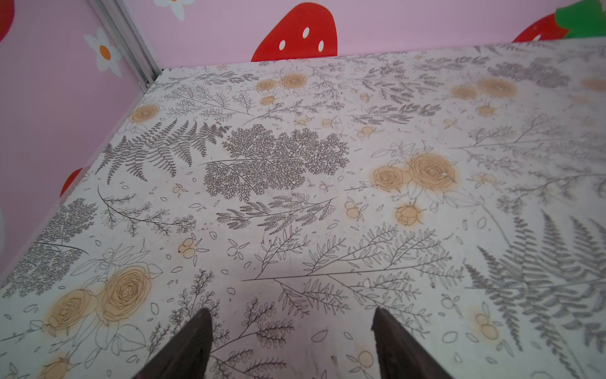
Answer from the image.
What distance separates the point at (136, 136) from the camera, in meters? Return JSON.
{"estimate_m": 0.271}
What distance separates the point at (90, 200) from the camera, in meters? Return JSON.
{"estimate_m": 0.219}
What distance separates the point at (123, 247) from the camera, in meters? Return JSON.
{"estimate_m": 0.185}
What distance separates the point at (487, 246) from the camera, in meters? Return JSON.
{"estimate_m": 0.159}
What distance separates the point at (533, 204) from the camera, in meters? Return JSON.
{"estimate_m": 0.175}
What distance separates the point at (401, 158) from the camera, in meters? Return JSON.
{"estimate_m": 0.214}
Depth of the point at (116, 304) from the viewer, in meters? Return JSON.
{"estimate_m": 0.159}
